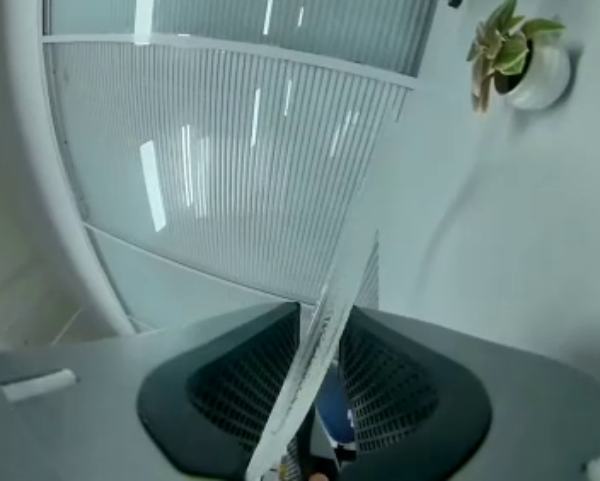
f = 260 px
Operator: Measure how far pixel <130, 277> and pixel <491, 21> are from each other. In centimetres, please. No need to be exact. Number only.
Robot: 206
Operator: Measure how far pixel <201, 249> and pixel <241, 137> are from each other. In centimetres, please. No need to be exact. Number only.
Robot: 64
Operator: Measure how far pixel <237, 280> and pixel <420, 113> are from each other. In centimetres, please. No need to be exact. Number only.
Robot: 113
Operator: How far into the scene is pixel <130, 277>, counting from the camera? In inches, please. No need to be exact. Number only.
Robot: 65
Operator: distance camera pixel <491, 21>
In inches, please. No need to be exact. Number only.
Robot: 4
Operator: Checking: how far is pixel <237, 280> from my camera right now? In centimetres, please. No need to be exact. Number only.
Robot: 132
